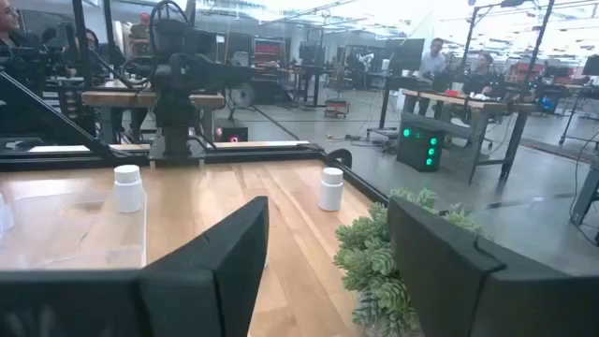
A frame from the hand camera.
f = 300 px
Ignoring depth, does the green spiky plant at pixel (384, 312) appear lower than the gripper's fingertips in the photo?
Yes
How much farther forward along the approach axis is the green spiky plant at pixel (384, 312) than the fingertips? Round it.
9 centimeters
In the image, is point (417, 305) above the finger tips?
No
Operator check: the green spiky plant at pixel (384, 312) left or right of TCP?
Right
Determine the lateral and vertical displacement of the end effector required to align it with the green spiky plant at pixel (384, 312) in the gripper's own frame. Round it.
Right: 6 centimeters and down: 14 centimeters
